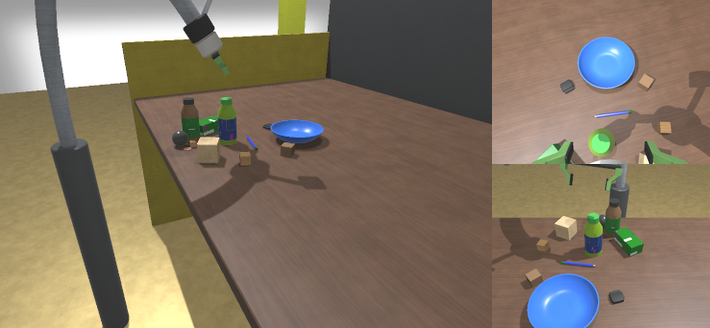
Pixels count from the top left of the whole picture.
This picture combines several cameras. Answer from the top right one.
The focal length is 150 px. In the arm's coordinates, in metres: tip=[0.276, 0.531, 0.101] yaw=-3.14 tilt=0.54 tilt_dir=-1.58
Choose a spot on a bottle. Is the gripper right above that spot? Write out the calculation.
Bottle: at (601, 142)
Where the gripper would land: (608, 143)
Offset right in the picture ≈ -0.011 m
Offset up in the picture ≈ 0.001 m
Picture right, in the arm's axes = (cos(yaw), sin(yaw)) = (cos(-3.14), sin(-3.14)) = (-1.000, -0.002)
Picture up, in the arm's axes = (-sin(yaw), cos(yaw)) = (0.002, -1.000)
Move = offset right × picture right + offset up × picture up = -0.011 × (-1.000, -0.002) + 0.001 × (0.002, -1.000) = (0.011, -0.001) m
Target = tip + move = (0.276, 0.531) + (0.011, -0.001) = (0.287, 0.530) m
Length of the move = √(0.011² + (-0.001)²) = 0.011 m
Lined up (within 0.02 m)? 0.011 < 0.02, so yes
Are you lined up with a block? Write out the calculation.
Block: at (663, 127)
Where the gripper would land: (608, 143)
Offset right in the picture ≈ 0.129 m
Offset up in the picture ≈ 0.029 m
Picture right, in the arm's axes = (cos(yaw), sin(yaw)) = (cos(-3.14), sin(-3.14)) = (-1.000, -0.002)
Picture up, in the arm's axes = (-sin(yaw), cos(yaw)) = (0.002, -1.000)
Move = offset right × picture right + offset up × picture up = 0.129 × (-1.000, -0.002) + 0.029 × (0.002, -1.000) = (-0.129, -0.029) m
Target = tip + move = (0.276, 0.531) + (-0.129, -0.029) = (0.147, 0.502) m
Length of the move = √((-0.129)² + (-0.029)²) = 0.132 m
Lined up (within 0.02 m)? 0.132 ≥ 0.02, so no
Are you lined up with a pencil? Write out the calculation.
Pencil: at (613, 114)
Where the gripper would land: (608, 143)
Offset right in the picture ≈ 0.012 m
Offset up in the picture ≈ 0.063 m
Picture right, in the arm's axes = (cos(yaw), sin(yaw)) = (cos(-3.14), sin(-3.14)) = (-1.000, -0.002)
Picture up, in the arm's axes = (-sin(yaw), cos(yaw)) = (0.002, -1.000)
Move = offset right × picture right + offset up × picture up = 0.012 × (-1.000, -0.002) + 0.063 × (0.002, -1.000) = (-0.012, -0.063) m
Target = tip + move = (0.276, 0.531) + (-0.012, -0.063) = (0.264, 0.468) m
Length of the move = √((-0.012)² + (-0.063)²) = 0.064 m
Lined up (within 0.02 m)? 0.064 ≥ 0.02, so no
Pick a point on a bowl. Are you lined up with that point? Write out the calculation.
Bowl: at (606, 63)
Where the gripper would land: (608, 143)
Offset right in the picture ≈ -0.006 m
Offset up in the picture ≈ 0.206 m
Picture right, in the arm's axes = (cos(yaw), sin(yaw)) = (cos(-3.14), sin(-3.14)) = (-1.000, -0.002)
Picture up, in the arm's axes = (-sin(yaw), cos(yaw)) = (0.002, -1.000)
Move = offset right × picture right + offset up × picture up = -0.006 × (-1.000, -0.002) + 0.206 × (0.002, -1.000) = (0.006, -0.206) m
Target = tip + move = (0.276, 0.531) + (0.006, -0.206) = (0.282, 0.325) m
Length of the move = √(0.006² + (-0.206)²) = 0.206 m
Lined up (within 0.02 m)? 0.206 ≥ 0.02, so no
